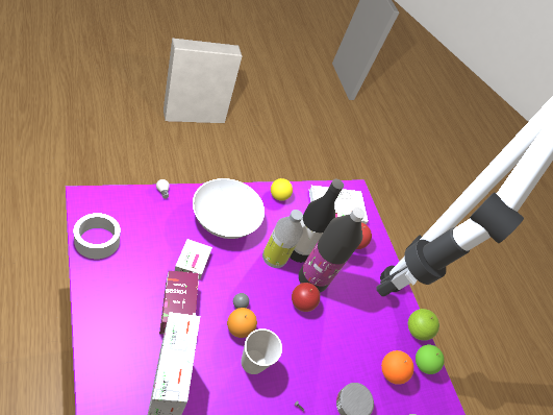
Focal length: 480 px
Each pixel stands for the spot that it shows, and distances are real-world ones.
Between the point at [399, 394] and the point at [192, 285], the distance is 57.8 cm.
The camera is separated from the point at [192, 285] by 111.6 cm.
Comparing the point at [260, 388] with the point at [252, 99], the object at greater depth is the point at [252, 99].
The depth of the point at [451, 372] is 201.8 cm.
